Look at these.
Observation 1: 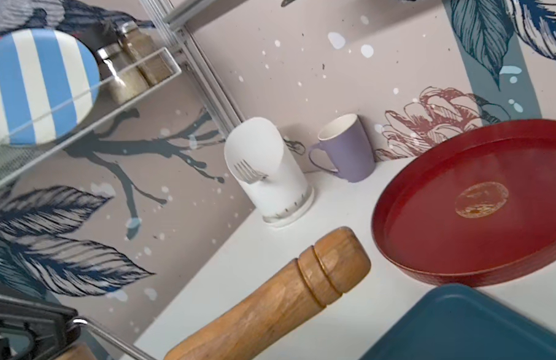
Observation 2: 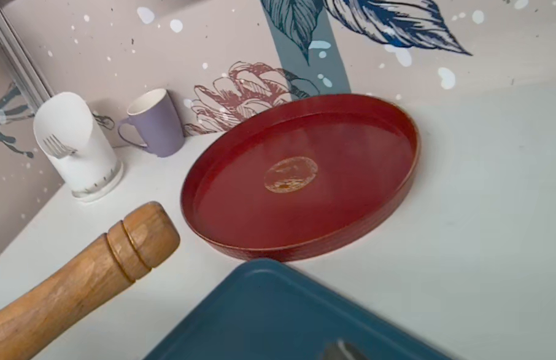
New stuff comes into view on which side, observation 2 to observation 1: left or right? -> Left
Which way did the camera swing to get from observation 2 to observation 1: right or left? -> Left
